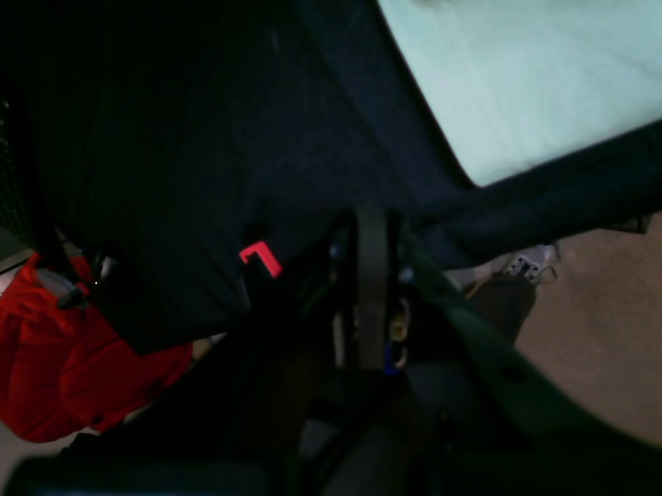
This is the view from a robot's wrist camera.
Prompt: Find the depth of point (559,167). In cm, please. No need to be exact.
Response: Point (559,167) lies at roughly 12 cm from the camera.

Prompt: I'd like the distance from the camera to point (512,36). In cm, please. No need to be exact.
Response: Point (512,36) sits 11 cm from the camera.

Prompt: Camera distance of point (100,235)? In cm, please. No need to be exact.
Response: Point (100,235) appears at a camera distance of 53 cm.

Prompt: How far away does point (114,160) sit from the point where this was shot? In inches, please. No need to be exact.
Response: From where the picture was taken, point (114,160) is about 15 in away.

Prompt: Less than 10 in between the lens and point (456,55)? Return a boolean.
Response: True

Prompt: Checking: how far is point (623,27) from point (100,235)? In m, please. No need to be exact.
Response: A string stretched from point (623,27) to point (100,235) would measure 0.59 m.

